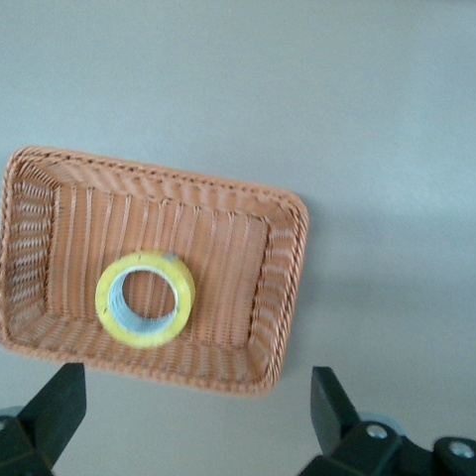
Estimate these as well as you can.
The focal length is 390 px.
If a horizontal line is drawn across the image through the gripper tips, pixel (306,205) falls above it.
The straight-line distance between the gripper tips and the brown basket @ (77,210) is 37.6 cm.
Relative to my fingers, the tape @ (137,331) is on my left.
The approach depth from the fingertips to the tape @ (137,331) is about 28.5 cm.
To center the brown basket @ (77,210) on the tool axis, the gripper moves 17.3 cm left and 7.4 cm up.
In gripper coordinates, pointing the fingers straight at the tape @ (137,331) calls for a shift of 9.2 cm left and 6.9 cm down.
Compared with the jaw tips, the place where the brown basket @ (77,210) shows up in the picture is higher.
